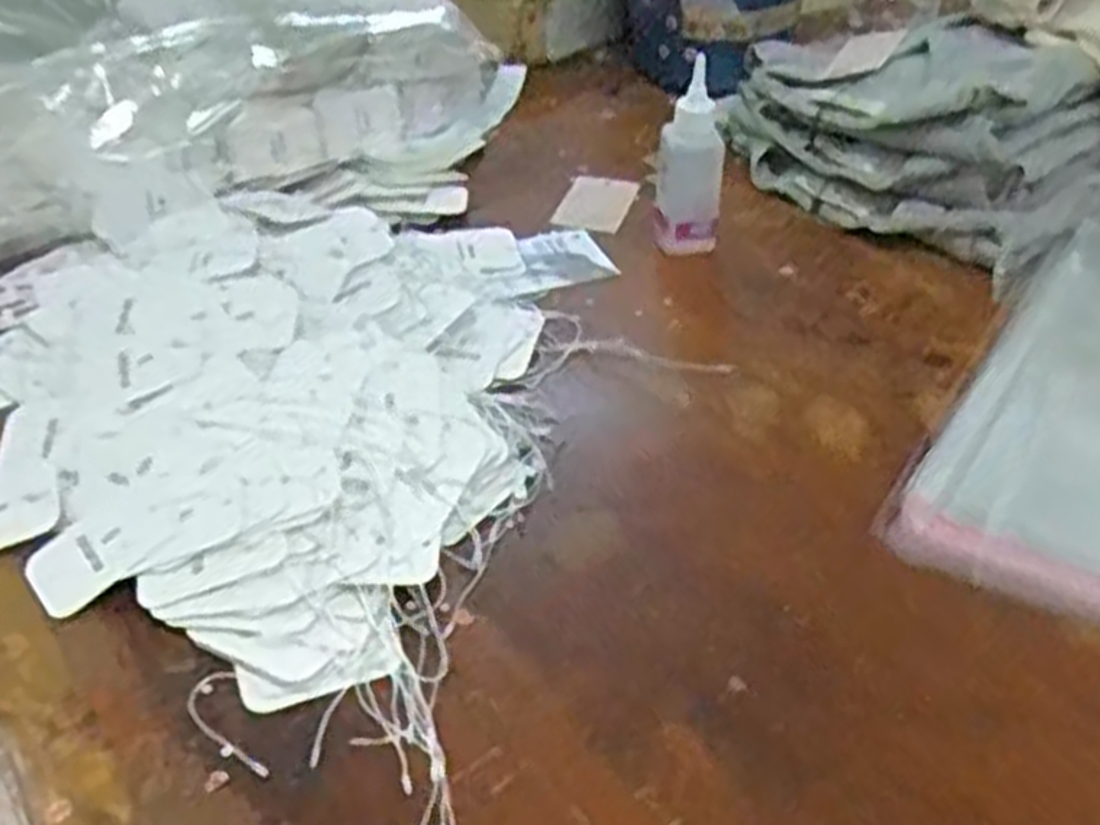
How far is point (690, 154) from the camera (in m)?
0.746
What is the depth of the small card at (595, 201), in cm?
85.4
